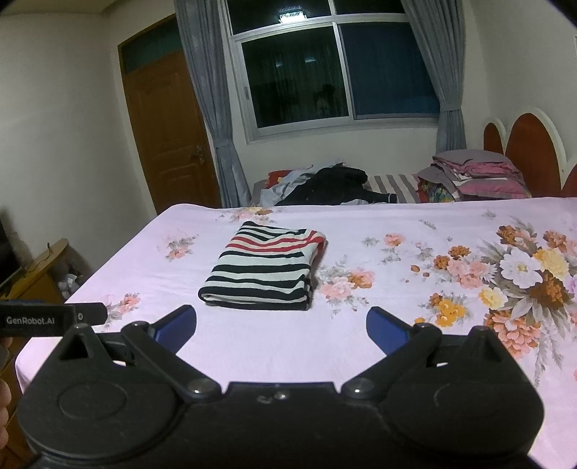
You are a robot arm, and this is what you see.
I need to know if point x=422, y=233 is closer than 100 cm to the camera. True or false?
True.
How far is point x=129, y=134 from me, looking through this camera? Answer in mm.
2228
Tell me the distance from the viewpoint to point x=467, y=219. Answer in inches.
24.8
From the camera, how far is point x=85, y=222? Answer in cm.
184.8
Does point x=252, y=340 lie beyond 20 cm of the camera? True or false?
True.
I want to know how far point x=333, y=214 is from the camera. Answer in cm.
79.4
